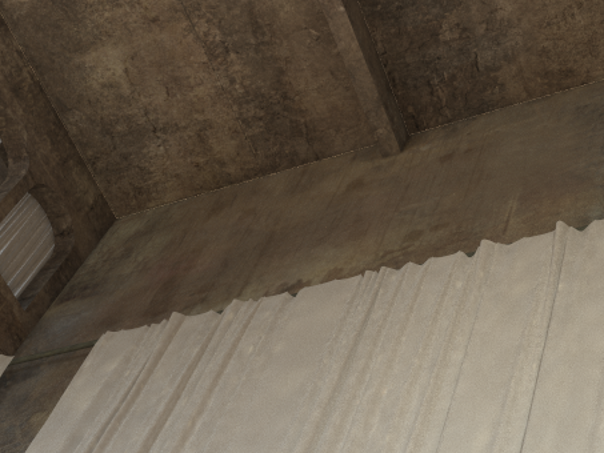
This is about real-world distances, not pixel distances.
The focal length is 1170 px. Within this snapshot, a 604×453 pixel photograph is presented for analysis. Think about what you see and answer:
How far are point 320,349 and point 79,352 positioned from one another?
118 inches

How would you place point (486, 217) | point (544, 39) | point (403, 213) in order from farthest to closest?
point (544, 39)
point (403, 213)
point (486, 217)

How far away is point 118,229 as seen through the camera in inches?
504

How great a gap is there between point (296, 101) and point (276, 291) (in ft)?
8.50

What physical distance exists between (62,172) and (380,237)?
159 inches

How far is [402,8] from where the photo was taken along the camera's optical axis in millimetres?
11079

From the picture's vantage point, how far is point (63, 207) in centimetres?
1236

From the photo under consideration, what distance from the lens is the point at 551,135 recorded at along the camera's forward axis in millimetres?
10289

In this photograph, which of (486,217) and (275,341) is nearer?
(275,341)

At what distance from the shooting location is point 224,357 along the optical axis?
344 inches

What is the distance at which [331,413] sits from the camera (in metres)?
7.58

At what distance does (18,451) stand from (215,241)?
3.01 metres

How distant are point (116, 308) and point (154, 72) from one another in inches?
98.0

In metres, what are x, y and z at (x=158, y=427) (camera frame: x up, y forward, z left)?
(-1.41, 8.32, 1.03)

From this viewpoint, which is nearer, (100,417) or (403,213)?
(100,417)

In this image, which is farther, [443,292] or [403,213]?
[403,213]

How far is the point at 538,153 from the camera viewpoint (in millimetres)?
10074

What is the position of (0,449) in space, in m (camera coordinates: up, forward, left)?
(-1.78, 9.42, 2.44)

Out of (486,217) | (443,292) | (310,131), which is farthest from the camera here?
(310,131)

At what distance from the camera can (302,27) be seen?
11434 mm

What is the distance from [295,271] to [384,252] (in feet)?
2.76

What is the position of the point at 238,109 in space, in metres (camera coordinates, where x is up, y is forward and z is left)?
(1.10, 12.04, 0.62)

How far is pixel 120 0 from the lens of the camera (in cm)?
1182
